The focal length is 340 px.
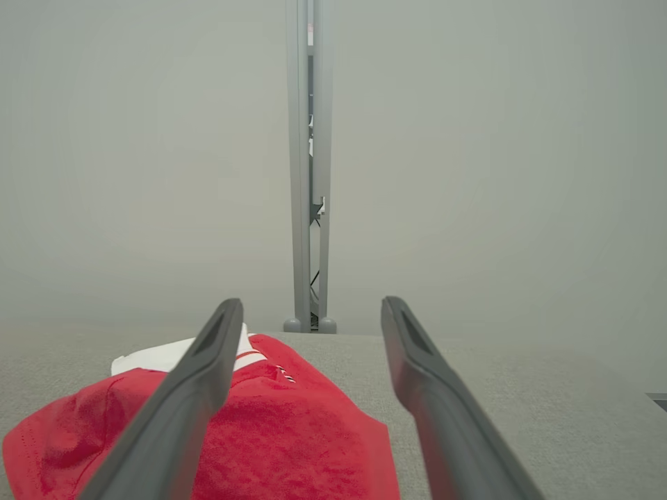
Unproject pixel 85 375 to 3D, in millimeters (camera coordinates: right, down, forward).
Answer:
(-248, 125, 312)

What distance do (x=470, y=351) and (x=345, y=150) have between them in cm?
39.8

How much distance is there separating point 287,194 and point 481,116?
356 mm

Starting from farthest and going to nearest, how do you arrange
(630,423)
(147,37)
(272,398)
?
(147,37)
(630,423)
(272,398)

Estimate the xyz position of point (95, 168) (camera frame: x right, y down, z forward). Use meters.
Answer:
(-0.445, -0.154, 0.615)

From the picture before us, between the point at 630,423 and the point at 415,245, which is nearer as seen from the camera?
the point at 630,423

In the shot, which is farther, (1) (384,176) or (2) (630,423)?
(1) (384,176)

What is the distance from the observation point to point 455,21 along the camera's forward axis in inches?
22.62

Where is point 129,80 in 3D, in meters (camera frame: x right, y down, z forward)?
(-0.356, -0.296, 0.587)

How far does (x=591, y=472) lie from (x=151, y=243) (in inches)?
27.85

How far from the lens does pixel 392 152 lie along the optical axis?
627 mm

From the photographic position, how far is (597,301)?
67.7 centimetres

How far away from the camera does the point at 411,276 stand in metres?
0.680

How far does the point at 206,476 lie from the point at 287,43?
62.8cm

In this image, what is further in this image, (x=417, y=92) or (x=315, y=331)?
(x=315, y=331)

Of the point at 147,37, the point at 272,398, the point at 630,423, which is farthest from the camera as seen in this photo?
the point at 147,37

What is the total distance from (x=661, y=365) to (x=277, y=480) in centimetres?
89.5

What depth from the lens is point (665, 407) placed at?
28.78 inches

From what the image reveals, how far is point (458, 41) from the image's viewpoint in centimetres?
58.3

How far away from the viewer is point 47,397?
10.82 inches

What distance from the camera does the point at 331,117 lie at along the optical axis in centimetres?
61.7

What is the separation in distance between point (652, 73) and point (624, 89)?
0.154ft

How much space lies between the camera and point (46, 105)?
0.585 meters
